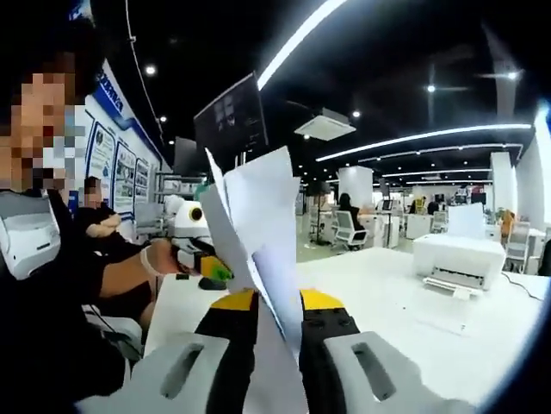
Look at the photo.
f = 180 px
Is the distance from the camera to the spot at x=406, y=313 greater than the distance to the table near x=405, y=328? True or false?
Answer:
True
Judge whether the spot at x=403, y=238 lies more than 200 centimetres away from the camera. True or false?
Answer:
True
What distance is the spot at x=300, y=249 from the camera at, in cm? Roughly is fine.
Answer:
~395 centimetres
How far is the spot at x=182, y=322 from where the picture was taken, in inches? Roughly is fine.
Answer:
~12 inches
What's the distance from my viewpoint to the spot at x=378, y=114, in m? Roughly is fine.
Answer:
~2.82 metres
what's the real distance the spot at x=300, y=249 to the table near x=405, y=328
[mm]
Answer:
~3748 millimetres
